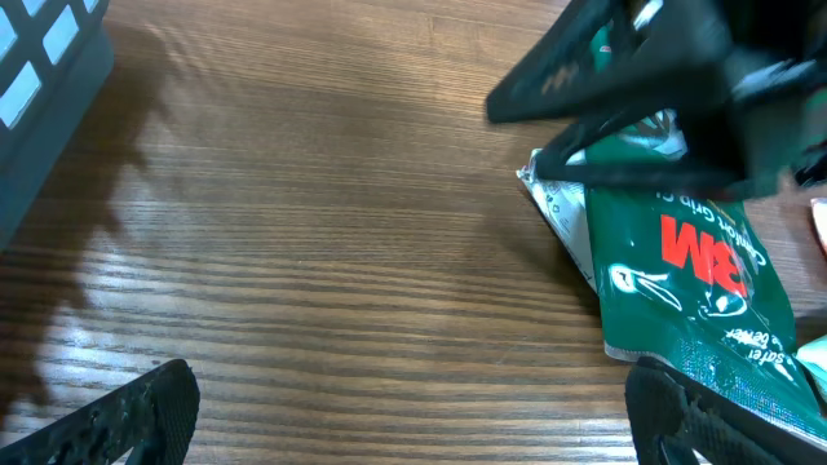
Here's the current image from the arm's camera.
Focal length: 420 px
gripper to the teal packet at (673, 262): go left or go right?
right
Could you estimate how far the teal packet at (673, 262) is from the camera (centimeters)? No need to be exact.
21 cm
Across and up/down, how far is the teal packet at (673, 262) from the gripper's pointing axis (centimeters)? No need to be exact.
13 cm to the right, 3 cm down
